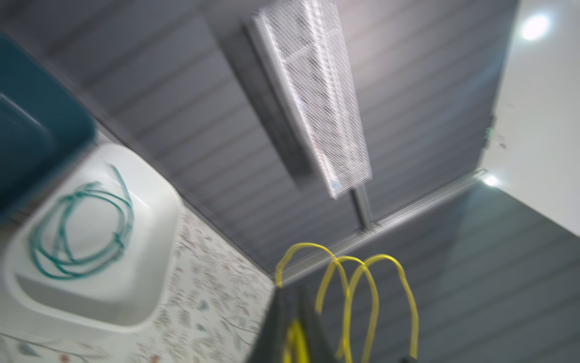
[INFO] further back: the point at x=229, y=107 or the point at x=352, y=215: point at x=352, y=215
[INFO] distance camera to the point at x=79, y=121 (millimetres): 294
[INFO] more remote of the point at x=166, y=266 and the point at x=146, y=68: point at x=146, y=68
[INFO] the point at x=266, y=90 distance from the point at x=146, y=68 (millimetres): 234
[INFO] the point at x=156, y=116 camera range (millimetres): 439
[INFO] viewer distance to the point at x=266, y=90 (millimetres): 464
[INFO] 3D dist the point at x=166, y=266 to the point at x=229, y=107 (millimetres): 322
